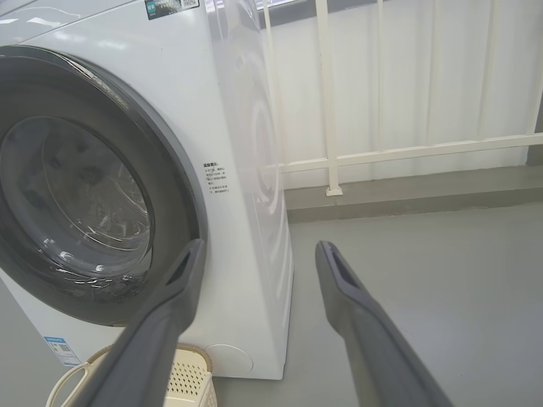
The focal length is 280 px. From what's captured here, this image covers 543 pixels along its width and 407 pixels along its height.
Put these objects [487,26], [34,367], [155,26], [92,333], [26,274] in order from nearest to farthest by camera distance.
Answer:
1. [155,26]
2. [26,274]
3. [92,333]
4. [34,367]
5. [487,26]

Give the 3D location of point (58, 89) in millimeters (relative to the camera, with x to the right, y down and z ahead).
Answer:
(-277, -150, 347)

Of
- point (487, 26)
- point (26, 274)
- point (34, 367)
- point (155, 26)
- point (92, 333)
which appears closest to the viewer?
point (155, 26)

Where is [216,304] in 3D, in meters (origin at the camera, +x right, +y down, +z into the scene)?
(-0.104, 0.190, 0.502)

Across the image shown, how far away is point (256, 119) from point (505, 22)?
1175 millimetres

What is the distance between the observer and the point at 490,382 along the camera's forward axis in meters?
0.527

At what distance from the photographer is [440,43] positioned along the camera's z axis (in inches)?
44.96

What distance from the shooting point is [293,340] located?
69.7 cm

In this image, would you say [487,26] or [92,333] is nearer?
[92,333]

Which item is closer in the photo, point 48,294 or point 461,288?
point 48,294

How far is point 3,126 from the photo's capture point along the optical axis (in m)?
0.408

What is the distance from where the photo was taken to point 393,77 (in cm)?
120.8

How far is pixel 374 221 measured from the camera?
1.228 m

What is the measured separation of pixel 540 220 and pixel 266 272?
1127mm

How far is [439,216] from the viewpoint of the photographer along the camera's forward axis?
1178mm

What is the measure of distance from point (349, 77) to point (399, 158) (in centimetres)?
41.7

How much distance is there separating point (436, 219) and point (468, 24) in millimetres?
743

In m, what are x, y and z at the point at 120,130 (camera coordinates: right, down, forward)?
(-0.202, -0.097, 0.363)

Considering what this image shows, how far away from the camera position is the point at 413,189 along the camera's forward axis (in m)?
1.299

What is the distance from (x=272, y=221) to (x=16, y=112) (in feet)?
1.578

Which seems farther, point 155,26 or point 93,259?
point 93,259

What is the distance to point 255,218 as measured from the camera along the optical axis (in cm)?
46.4

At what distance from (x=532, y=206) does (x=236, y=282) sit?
4.237 ft
